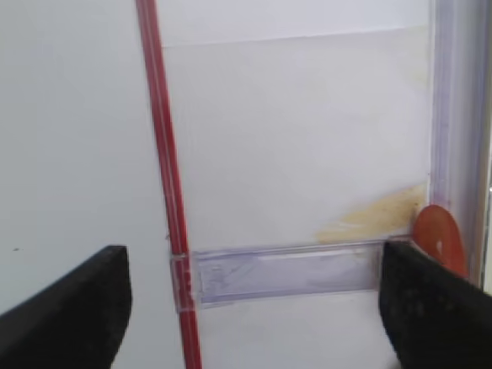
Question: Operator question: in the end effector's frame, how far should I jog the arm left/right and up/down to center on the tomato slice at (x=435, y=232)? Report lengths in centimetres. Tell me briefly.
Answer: Shift 10.3 centimeters to the right and 4.5 centimeters down.

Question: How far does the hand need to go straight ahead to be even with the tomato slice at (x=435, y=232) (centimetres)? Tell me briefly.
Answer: About 10.5 centimeters along the axis.

